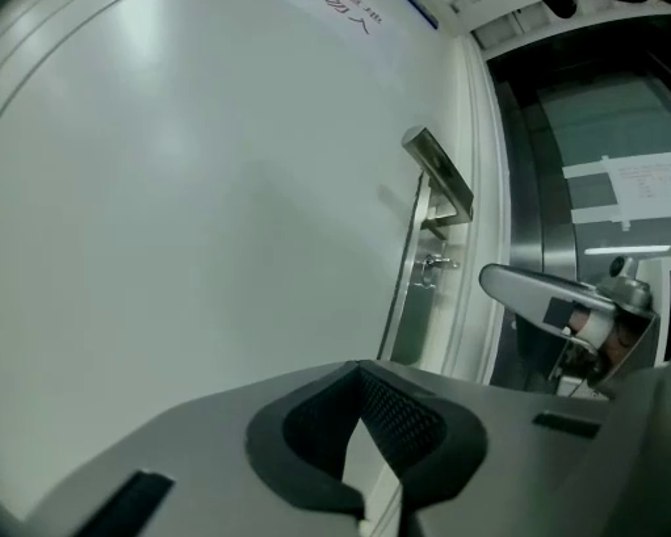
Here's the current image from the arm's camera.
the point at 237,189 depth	0.13 m.
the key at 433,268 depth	0.23 m.
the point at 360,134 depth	0.19 m.
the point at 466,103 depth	0.31 m.
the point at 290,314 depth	0.15 m.
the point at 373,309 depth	0.20 m.
